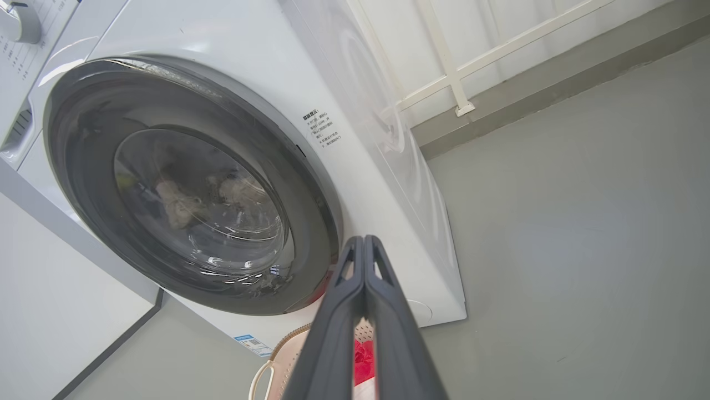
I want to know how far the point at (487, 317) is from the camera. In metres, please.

0.486

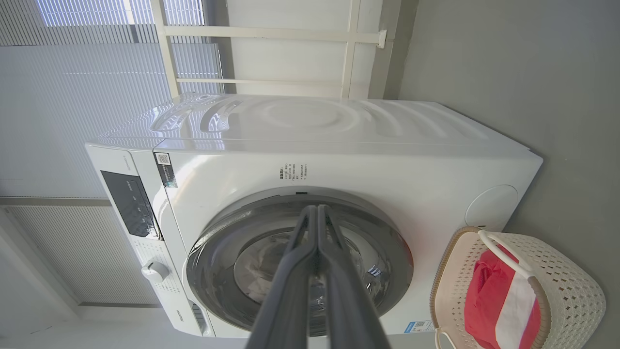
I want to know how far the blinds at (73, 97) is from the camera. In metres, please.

0.993

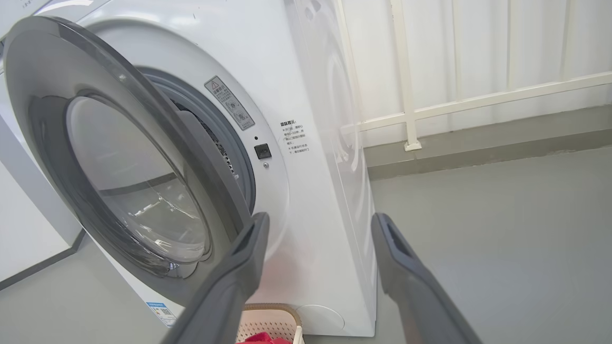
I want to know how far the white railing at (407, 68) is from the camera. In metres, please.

0.912

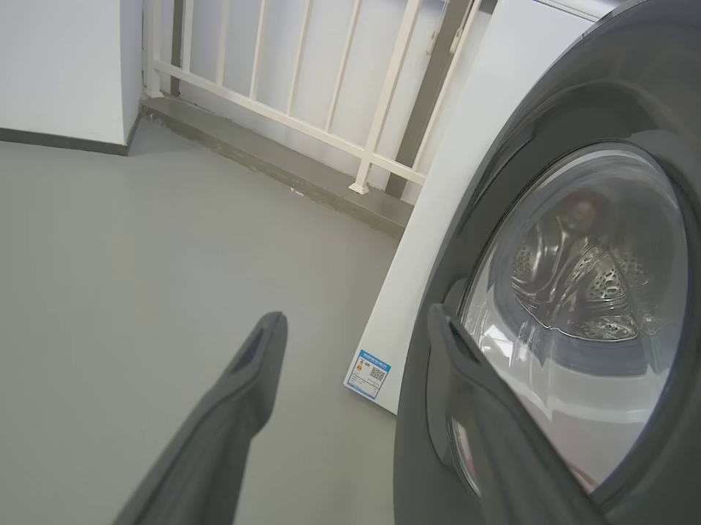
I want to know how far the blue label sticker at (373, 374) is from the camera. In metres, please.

0.637

